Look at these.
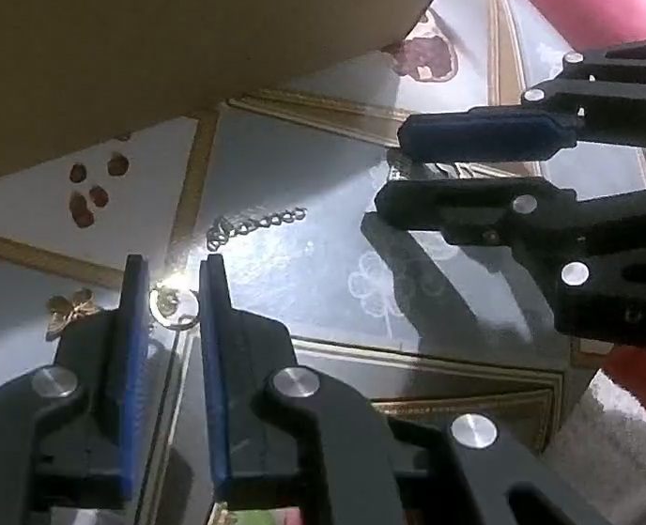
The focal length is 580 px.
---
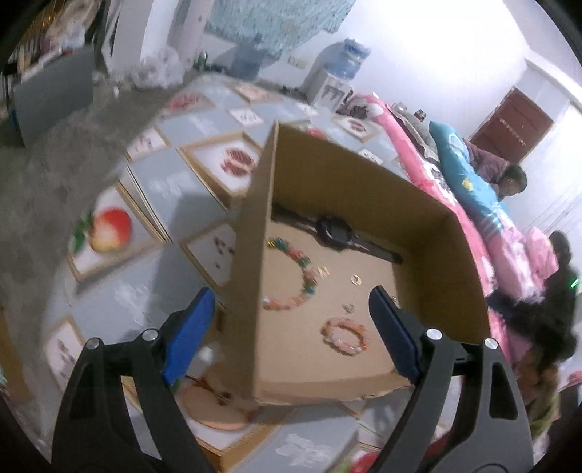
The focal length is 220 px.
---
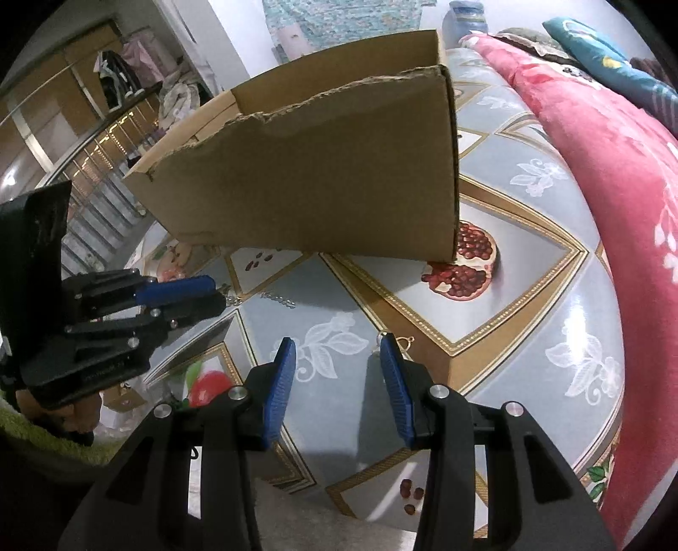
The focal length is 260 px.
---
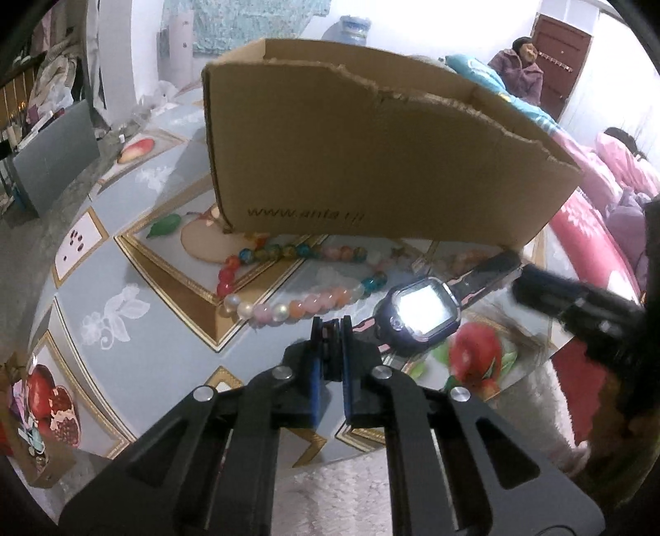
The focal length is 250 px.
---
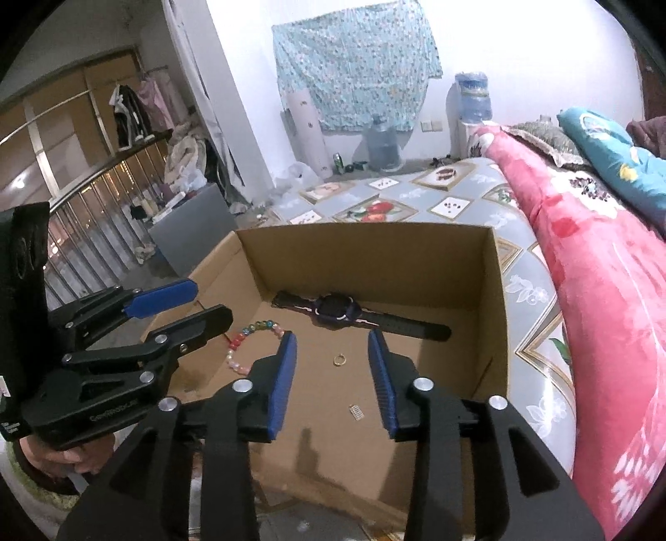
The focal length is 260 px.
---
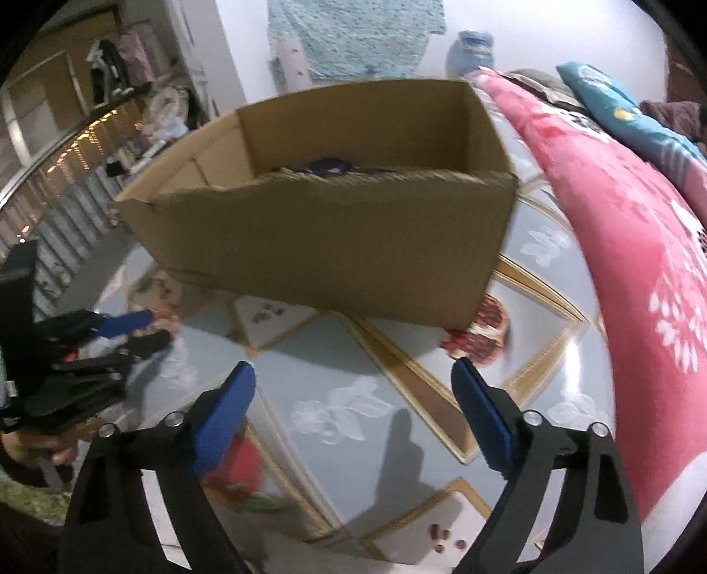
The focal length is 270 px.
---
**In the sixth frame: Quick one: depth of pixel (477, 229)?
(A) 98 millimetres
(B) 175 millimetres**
(A)

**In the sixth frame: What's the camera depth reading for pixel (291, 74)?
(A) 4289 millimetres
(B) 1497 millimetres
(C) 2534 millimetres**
(B)

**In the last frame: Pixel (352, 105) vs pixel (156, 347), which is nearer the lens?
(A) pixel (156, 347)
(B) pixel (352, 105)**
(A)

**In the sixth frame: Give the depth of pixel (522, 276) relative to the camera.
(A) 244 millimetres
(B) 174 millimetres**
(B)

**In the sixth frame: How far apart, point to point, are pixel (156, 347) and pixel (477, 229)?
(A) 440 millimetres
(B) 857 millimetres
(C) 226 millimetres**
(C)

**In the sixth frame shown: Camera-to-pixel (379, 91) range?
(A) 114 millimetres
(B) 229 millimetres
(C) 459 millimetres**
(B)

